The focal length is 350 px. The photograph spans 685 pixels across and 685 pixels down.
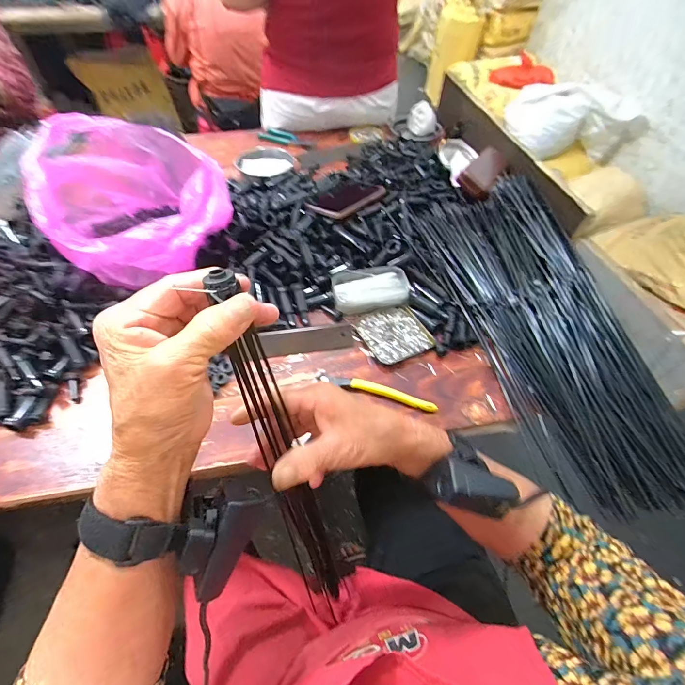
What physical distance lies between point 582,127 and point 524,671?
80.36 inches

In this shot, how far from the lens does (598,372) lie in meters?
0.474

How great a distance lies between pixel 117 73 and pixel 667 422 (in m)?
2.625

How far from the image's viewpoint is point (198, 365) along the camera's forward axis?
7.54 inches

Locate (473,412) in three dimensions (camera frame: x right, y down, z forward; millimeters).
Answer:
(175, 95, 476)

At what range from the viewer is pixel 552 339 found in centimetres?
50.3

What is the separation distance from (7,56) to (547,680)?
1.577 metres

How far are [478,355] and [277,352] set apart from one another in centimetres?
29.9

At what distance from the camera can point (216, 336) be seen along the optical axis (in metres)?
0.200

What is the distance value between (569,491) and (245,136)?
1.003m

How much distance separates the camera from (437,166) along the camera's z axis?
0.744 metres

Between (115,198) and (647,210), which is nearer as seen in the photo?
(115,198)

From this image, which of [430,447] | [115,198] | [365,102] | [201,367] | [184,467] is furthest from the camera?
[365,102]

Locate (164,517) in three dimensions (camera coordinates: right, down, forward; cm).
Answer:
(-11.2, 10.9, 21.2)

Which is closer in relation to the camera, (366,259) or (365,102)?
(366,259)

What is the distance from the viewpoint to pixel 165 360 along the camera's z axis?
181mm

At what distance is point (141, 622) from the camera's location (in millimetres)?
202

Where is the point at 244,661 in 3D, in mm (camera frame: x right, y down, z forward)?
(-125, 403, 426)

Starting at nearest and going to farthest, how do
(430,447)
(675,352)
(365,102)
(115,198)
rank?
1. (430,447)
2. (675,352)
3. (115,198)
4. (365,102)

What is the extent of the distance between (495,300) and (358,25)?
0.722m

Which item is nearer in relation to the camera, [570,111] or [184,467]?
[184,467]

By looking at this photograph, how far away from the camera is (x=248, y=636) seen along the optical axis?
449mm

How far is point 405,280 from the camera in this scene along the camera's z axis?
0.584 meters
